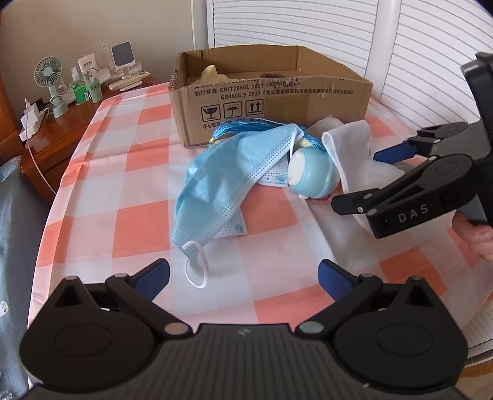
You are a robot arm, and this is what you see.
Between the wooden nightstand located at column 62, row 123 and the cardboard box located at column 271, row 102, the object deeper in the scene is the wooden nightstand.
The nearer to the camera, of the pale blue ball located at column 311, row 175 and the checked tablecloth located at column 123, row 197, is the pale blue ball.
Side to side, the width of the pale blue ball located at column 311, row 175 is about forty-three millimetres.
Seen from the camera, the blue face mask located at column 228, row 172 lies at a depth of two hundred one millimetres.
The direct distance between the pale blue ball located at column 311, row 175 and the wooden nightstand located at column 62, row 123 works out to six hundred seventy-six millimetres.
